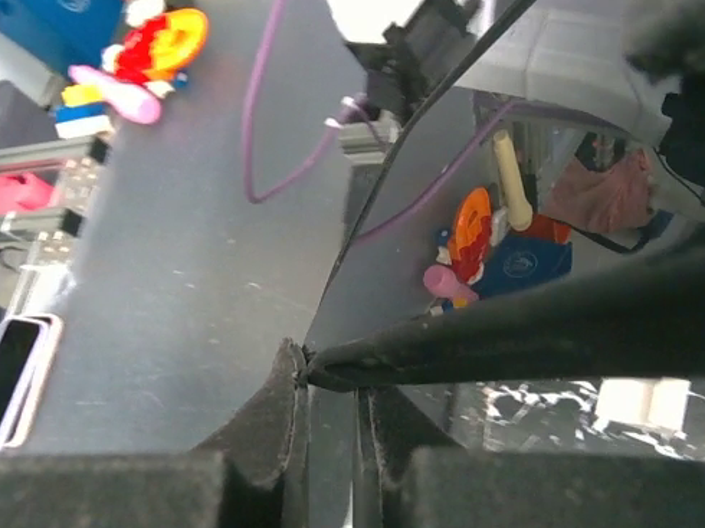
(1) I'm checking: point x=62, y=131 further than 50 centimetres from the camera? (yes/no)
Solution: Yes.
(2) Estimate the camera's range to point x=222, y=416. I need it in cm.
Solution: 51.5
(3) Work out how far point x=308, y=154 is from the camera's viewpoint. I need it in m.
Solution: 0.600
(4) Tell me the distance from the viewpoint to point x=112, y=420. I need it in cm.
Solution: 56.7
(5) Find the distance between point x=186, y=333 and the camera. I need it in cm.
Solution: 57.3
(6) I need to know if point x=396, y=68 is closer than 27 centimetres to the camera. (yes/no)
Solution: No.
